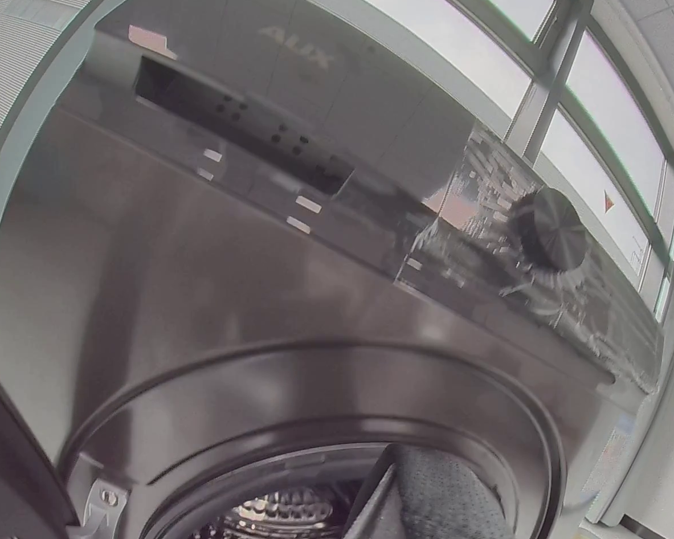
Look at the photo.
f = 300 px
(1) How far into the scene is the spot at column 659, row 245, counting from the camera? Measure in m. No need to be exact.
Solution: ~1.25 m
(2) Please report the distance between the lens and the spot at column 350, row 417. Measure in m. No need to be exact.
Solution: ~0.16 m
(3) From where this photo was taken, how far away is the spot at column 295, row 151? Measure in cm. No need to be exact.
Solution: ~14 cm
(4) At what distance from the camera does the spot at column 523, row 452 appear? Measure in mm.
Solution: ~182 mm
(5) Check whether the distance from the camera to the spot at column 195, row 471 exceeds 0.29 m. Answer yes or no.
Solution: No
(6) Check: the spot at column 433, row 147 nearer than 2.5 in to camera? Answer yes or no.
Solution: No
